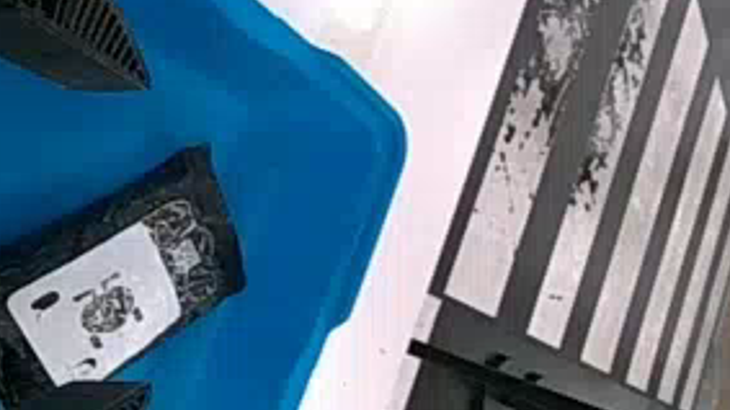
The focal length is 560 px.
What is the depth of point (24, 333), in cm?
22.5
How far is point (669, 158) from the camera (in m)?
3.421
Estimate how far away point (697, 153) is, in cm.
387.0
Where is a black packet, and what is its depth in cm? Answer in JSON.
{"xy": [52, 310], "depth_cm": 23.2}
